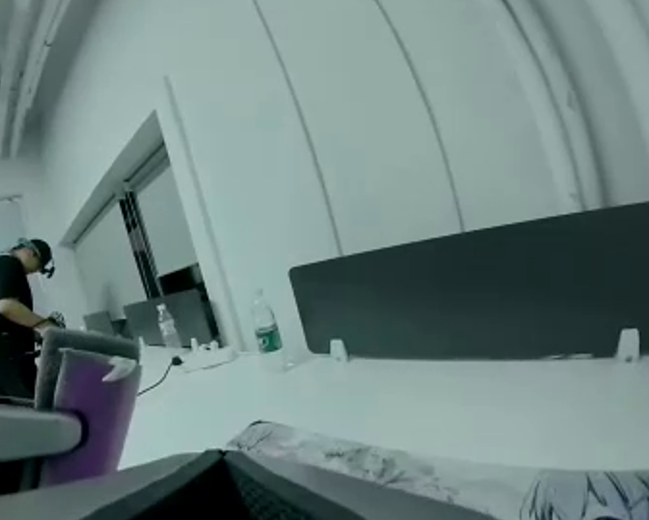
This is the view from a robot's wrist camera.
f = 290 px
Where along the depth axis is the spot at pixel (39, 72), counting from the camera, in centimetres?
approx. 123.2 cm
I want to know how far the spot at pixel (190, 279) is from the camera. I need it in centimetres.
approx. 140.9 cm
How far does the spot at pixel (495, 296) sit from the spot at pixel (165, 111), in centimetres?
approx. 120.1 cm
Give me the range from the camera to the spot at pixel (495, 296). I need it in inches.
approx. 21.2 in
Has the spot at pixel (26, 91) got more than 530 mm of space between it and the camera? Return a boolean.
true
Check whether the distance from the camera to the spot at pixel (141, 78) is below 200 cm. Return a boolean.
true
